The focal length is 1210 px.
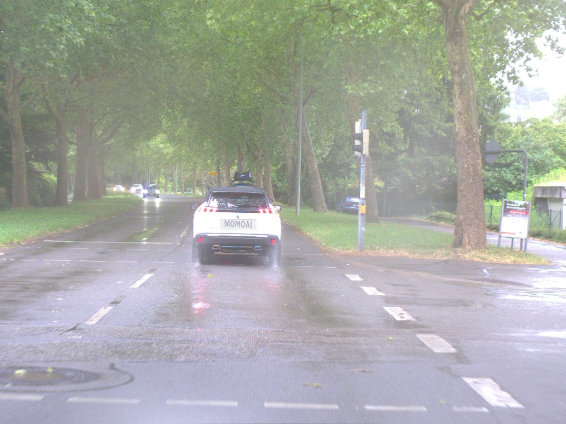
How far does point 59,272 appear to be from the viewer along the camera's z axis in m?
20.6

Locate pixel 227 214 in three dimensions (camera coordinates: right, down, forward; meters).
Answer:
(-1.07, 0.04, 23.17)

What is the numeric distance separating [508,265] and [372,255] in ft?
11.5

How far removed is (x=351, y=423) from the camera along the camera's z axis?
27.2 feet

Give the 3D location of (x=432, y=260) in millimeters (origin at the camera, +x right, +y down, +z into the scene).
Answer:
(3279, 1057, 26579)

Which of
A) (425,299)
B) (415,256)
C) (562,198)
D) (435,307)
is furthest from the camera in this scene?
(562,198)

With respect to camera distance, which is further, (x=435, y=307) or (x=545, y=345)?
(x=435, y=307)

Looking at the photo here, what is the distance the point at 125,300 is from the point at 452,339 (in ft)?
16.2

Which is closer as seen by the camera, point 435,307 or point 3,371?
point 3,371

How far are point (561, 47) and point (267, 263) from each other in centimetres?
1358

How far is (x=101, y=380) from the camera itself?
31.5ft

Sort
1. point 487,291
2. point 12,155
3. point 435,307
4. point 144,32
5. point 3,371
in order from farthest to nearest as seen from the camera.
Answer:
point 12,155 → point 144,32 → point 487,291 → point 435,307 → point 3,371

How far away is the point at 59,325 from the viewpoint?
13240mm

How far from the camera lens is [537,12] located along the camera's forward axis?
34.6m

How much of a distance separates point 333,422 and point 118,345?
12.4 ft

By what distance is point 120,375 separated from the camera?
9.72m

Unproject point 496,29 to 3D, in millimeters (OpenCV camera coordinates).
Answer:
(6134, -5201, 34777)

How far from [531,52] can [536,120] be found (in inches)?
1644

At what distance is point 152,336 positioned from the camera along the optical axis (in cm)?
1252

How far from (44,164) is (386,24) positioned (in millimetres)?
32293

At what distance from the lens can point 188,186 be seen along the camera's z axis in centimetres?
2322

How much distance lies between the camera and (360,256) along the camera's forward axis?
27816 millimetres

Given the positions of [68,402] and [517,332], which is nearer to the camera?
[68,402]
